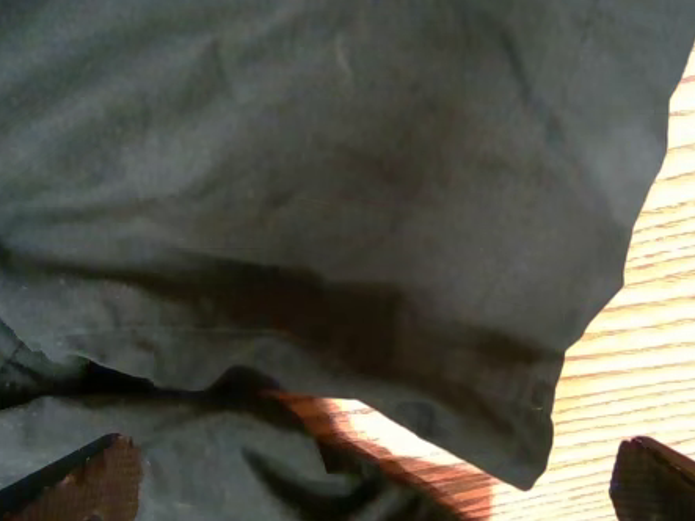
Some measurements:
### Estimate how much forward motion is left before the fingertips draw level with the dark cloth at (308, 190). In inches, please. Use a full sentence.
The forward offset of the dark cloth at (308, 190) from the gripper's fingertips along the gripper's axis is 3.7 in.

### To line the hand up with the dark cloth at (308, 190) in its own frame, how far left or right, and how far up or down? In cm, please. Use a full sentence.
The alignment correction needed for the dark cloth at (308, 190) in the gripper's own frame is 2.3 cm to the left and 2.7 cm up.

